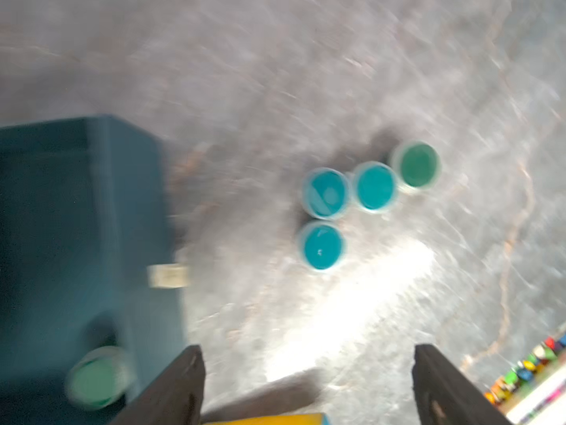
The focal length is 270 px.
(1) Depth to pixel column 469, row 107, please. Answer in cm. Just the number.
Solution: 20.4
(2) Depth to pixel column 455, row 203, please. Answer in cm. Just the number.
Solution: 20.9
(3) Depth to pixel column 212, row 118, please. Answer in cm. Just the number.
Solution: 21.2
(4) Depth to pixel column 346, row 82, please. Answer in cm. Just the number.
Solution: 20.7
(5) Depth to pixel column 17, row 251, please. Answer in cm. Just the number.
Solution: 22.1
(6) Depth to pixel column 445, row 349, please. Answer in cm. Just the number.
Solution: 21.6
